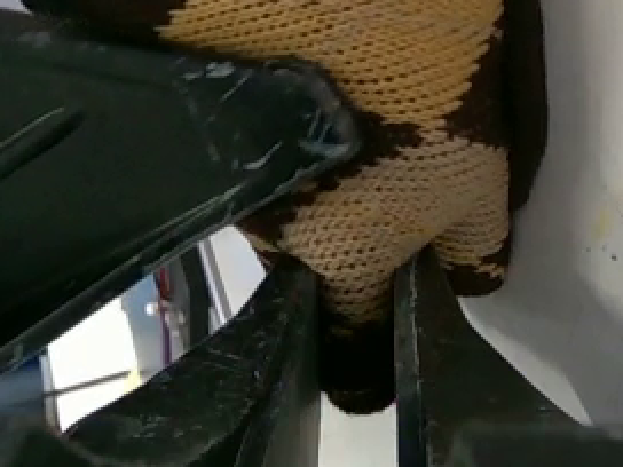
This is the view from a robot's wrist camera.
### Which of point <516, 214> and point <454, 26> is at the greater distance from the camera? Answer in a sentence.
Of point <516, 214> and point <454, 26>, the one with the larger depth is point <516, 214>.

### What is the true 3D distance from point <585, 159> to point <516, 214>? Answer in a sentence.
The Euclidean distance from point <585, 159> to point <516, 214> measures 24 mm.

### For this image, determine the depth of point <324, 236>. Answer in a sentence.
In this image, the depth of point <324, 236> is roughly 125 mm.

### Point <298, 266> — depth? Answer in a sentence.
The depth at point <298, 266> is 126 mm.

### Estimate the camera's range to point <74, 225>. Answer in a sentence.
Point <74, 225> appears at a camera distance of 128 mm.

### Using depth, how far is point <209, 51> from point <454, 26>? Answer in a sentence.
The straight-line distance between point <209, 51> and point <454, 26> is 31 mm.

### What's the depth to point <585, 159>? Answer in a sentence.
Point <585, 159> is at a depth of 125 mm.

